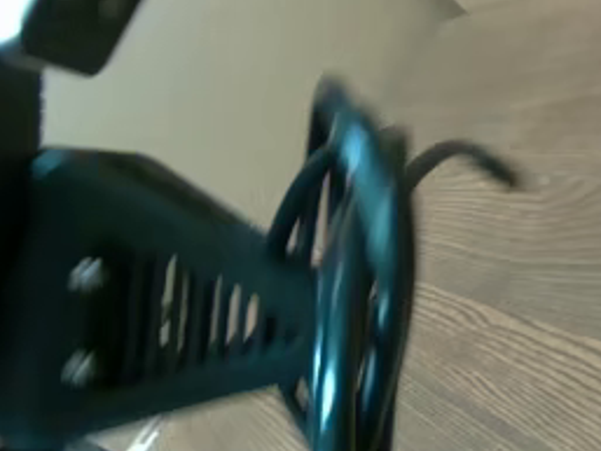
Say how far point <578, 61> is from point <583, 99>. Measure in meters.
0.06 m.
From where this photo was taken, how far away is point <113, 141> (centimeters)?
98 cm.
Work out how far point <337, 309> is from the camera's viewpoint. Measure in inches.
4 in.
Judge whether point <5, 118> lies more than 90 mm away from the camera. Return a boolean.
True
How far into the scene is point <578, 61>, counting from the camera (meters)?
0.70 m.
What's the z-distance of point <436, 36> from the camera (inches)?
42 in.
